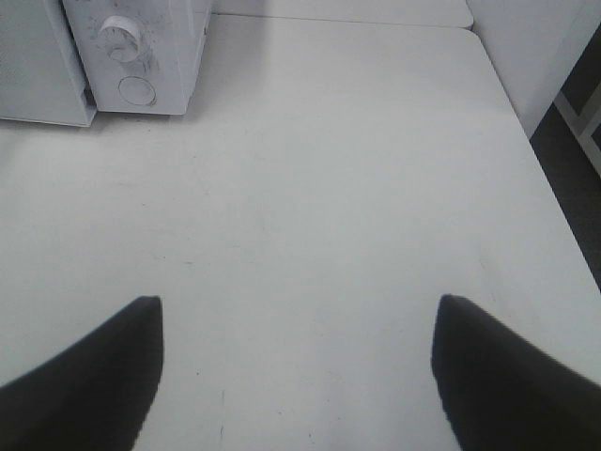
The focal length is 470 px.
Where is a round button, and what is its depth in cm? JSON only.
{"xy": [136, 89], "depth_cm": 48.2}
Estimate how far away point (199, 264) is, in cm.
41.2
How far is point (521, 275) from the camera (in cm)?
42.8
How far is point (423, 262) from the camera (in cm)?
42.9
